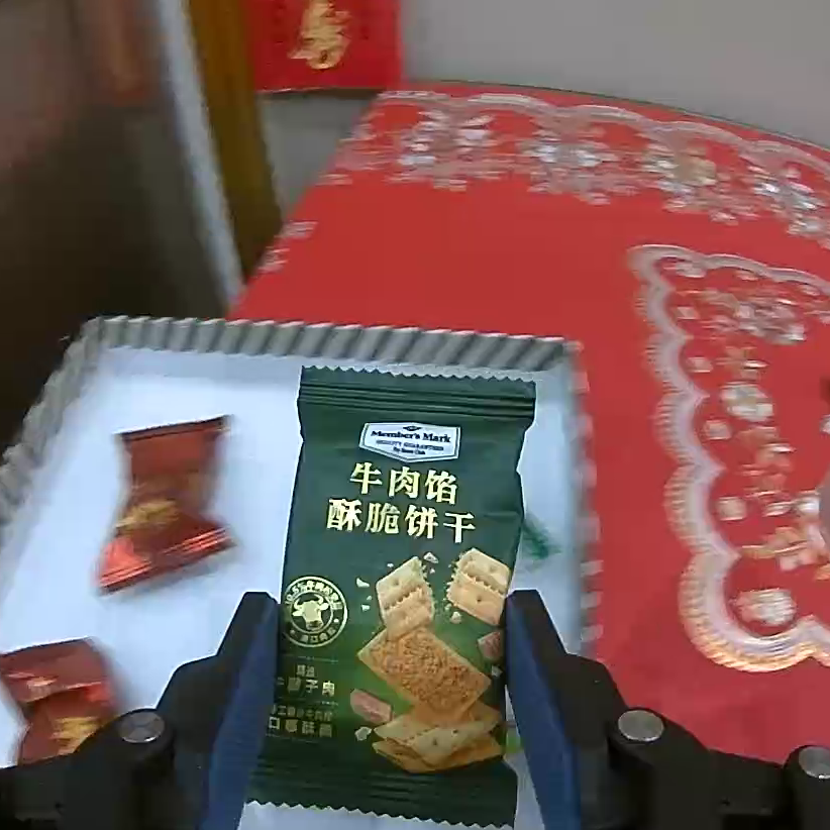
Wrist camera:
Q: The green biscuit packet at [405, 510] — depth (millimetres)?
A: I'd say 125 mm.
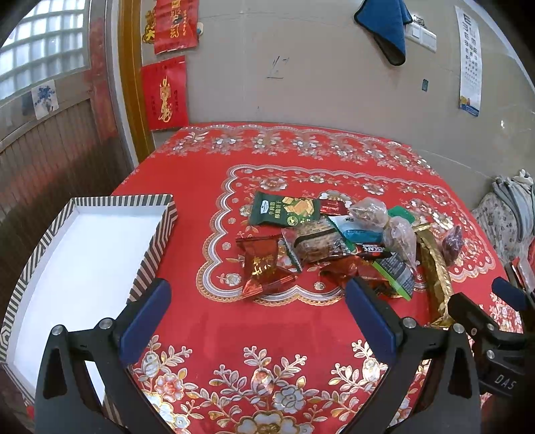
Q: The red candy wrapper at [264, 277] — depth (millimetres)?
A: I'd say 188 mm.
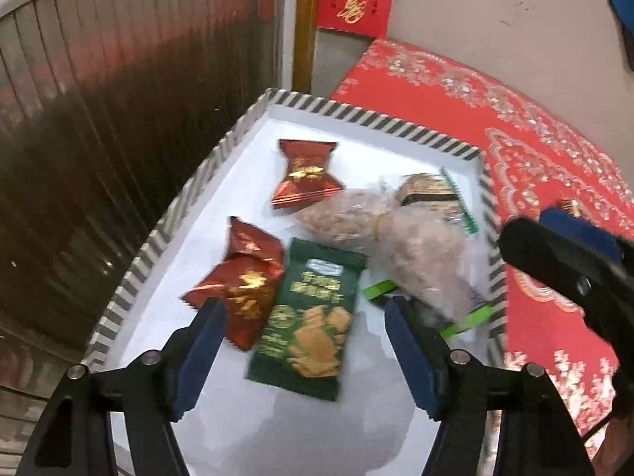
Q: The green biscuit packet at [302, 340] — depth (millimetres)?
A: I'd say 149 mm.
